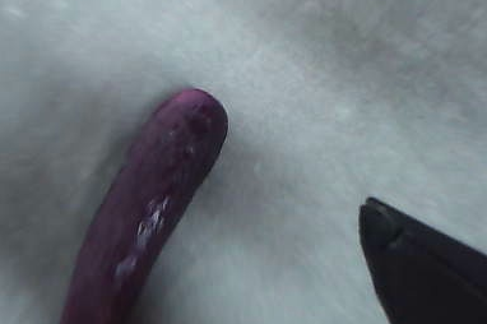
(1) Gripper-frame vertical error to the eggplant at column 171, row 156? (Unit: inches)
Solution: 2 down
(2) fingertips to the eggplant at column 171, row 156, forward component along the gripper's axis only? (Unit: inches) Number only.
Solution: 6
